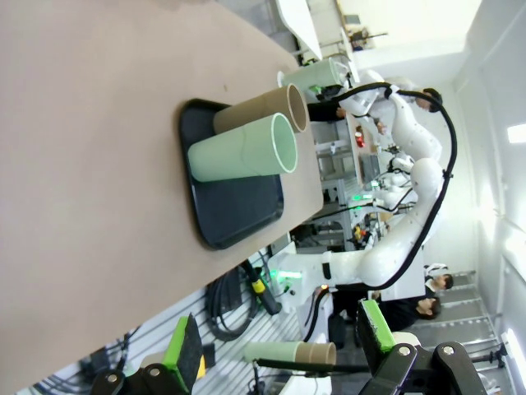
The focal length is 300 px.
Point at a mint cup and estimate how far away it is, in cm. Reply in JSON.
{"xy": [260, 147], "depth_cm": 39.2}
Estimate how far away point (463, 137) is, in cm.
408.9
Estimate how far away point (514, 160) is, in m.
2.540
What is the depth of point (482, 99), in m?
3.140
